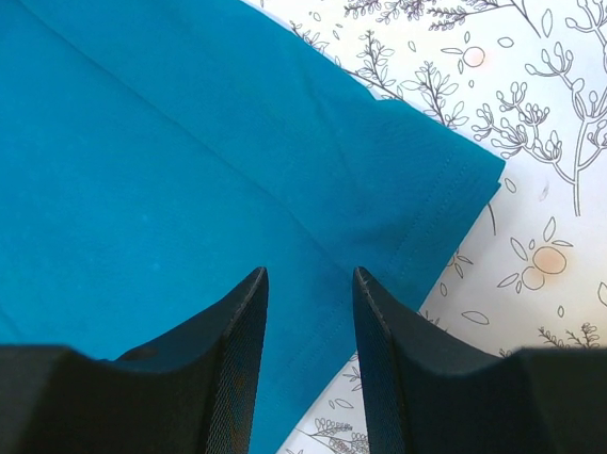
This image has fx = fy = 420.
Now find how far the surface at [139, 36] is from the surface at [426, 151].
17.0 cm
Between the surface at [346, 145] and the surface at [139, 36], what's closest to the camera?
the surface at [346, 145]
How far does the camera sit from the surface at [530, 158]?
17.5 cm
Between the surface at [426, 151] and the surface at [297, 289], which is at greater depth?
the surface at [297, 289]
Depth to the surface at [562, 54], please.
17.0 cm
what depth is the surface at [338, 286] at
20.2 cm
